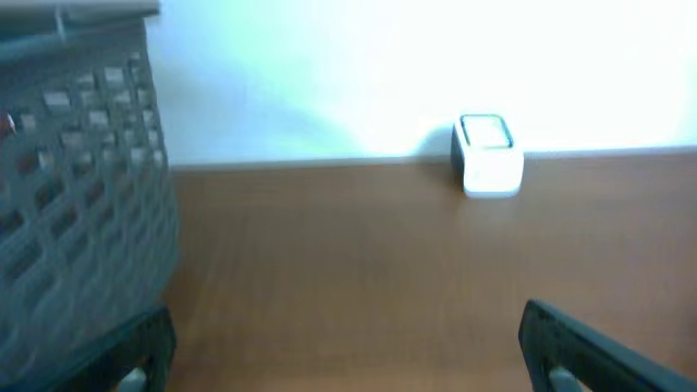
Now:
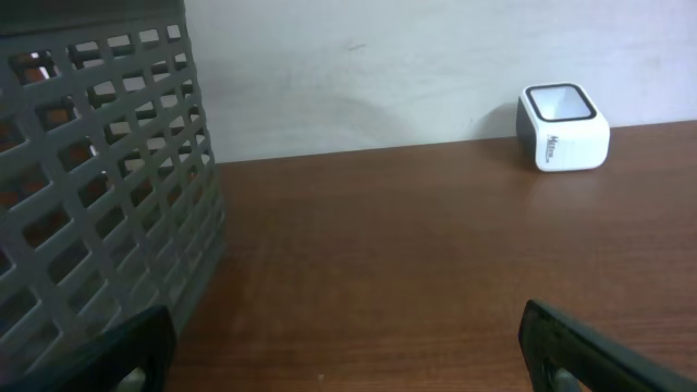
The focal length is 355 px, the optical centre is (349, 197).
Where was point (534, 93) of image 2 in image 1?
[466, 120]
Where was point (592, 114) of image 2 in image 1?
[511, 144]
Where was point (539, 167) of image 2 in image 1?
[466, 190]
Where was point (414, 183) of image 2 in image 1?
[358, 198]
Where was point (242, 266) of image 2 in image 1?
[194, 274]
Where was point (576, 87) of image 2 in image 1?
[501, 118]
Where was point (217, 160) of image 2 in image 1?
[170, 164]
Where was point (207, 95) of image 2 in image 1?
[159, 98]
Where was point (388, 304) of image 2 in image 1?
[329, 311]
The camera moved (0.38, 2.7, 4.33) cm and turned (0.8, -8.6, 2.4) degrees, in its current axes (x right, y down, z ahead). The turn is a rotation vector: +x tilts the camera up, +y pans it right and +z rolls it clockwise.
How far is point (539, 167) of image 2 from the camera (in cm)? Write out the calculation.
In image 1: (466, 190)
Lens distortion: small
With the camera's turn undone = (466, 190) rotated by (-0.8, 8.6, -2.4) degrees = (528, 188)
Shift in y = 188 - 167 = 21 px
Pixels from centre = 188 - 197 = -9 px
Depth = (focal length * move down - pixels from centre * move ahead) / shift = (355 * 2.7 - (-9) * 4.33) / 21 = (958.5 - (-38.97)) / 21 = 997.47 / 21 = 47.5 cm
